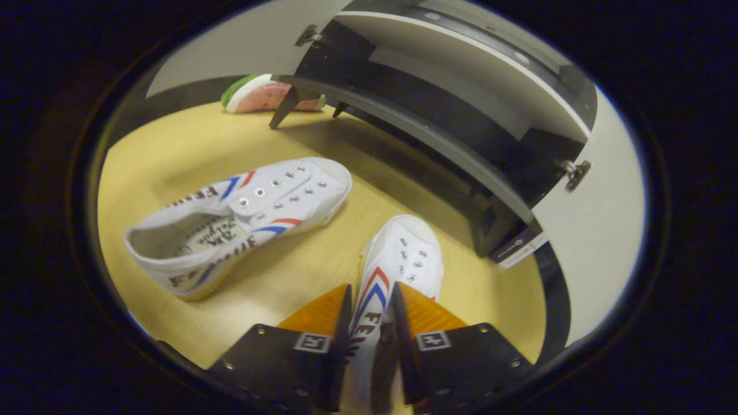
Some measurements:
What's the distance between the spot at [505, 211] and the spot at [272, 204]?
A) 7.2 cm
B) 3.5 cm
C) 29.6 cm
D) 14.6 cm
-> C) 29.6 cm
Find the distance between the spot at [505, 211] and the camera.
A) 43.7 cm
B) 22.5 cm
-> B) 22.5 cm
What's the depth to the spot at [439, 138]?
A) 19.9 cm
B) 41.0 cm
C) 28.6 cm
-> A) 19.9 cm
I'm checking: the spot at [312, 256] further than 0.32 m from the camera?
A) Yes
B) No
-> B) No
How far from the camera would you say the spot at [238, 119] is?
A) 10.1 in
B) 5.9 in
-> A) 10.1 in
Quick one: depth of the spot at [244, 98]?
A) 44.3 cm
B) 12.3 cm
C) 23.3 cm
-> C) 23.3 cm
